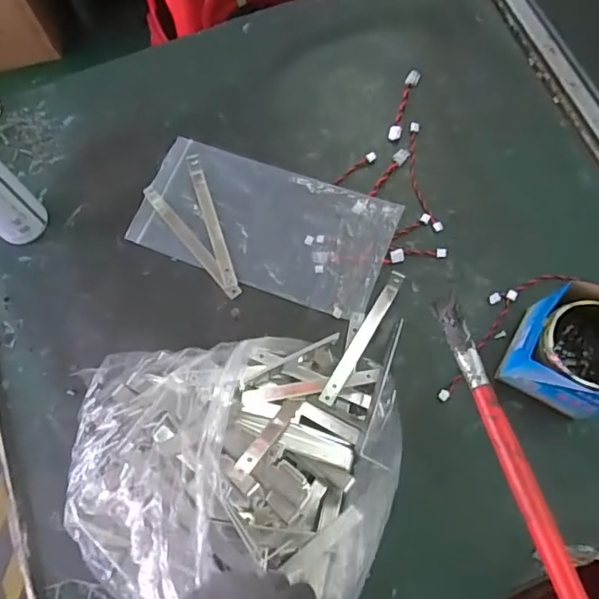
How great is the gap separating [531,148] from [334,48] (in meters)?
0.30

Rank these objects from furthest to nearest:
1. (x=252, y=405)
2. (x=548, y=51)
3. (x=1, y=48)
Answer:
(x=1, y=48) > (x=548, y=51) > (x=252, y=405)

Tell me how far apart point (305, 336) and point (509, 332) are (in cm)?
22.6

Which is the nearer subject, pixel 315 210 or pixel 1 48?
pixel 315 210

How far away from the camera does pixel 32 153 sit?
708 mm

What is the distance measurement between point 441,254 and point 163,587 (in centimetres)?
43.9

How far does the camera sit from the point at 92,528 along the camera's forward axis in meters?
0.47

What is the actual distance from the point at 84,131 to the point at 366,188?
369 mm

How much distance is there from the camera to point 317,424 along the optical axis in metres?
0.54

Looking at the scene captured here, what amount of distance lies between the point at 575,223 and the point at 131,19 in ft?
5.93

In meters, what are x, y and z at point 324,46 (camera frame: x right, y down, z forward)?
(0.035, -0.351, 0.756)

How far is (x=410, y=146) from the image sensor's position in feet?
2.25

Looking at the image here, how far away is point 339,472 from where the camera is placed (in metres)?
0.53

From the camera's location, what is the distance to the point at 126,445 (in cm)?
48.4

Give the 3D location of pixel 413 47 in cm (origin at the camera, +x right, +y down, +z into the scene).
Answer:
(15.5, -34.2, 74.2)

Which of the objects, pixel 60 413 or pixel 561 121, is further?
pixel 561 121

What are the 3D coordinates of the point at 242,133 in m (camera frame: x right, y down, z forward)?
(-0.074, -0.216, 0.711)

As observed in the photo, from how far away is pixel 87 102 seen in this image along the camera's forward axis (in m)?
0.71

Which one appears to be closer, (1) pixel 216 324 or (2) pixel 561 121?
(1) pixel 216 324

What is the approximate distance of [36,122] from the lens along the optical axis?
72.2cm

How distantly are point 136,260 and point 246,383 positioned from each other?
0.21m

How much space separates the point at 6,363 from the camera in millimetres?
618

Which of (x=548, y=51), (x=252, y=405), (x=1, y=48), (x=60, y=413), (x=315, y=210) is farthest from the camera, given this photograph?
(x=1, y=48)
